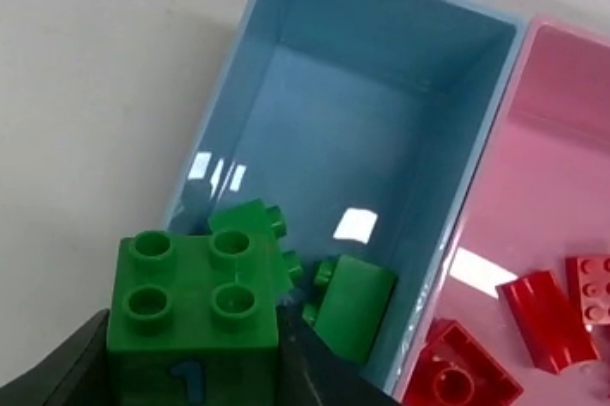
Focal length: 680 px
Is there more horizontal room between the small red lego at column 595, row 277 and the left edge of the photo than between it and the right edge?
Yes.
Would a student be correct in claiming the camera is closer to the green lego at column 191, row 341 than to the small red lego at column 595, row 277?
Yes.
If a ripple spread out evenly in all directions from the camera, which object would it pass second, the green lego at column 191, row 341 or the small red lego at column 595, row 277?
The small red lego.
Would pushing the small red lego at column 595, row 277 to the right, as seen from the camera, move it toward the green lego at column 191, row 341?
No.
